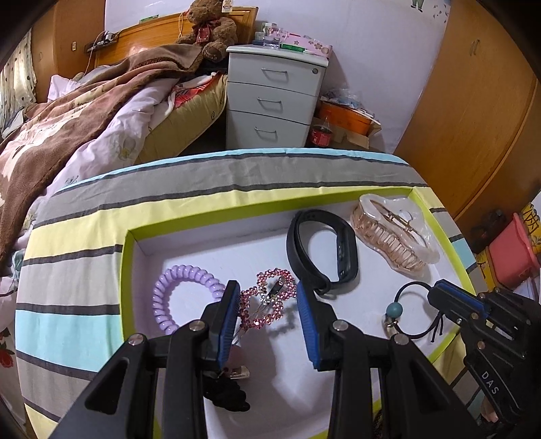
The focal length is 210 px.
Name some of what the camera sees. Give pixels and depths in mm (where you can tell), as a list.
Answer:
- black wristband [321, 250]: 164 mm
- brown blanket [85, 111]
- black bead hair tie [406, 311]
- grey three-drawer nightstand [274, 98]: 730 mm
- pink rhinestone clip [269, 301]: 124 mm
- purple coil hair tie [176, 297]

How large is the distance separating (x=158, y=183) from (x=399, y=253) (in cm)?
23.5

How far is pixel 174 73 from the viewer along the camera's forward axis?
1.739 ft

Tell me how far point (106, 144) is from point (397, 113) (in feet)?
4.722

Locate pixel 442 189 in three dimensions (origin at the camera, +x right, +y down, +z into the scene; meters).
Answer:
(0.711, -0.175, 0.609)

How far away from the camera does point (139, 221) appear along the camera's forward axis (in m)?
0.157

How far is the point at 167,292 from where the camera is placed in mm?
125

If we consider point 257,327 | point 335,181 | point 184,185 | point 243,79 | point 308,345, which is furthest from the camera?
point 243,79

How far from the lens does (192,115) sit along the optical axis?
24.79 inches

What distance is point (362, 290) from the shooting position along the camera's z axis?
14.7cm

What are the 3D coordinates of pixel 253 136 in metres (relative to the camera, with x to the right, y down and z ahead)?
(-0.067, -0.448, 0.903)

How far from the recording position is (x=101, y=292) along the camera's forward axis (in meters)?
0.116

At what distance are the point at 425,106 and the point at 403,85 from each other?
200 millimetres

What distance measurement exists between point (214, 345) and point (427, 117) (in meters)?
1.263

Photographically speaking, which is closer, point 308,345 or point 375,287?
point 308,345

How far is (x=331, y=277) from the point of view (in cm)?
15.1

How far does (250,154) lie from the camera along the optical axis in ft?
0.740

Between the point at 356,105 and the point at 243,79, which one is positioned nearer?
the point at 243,79
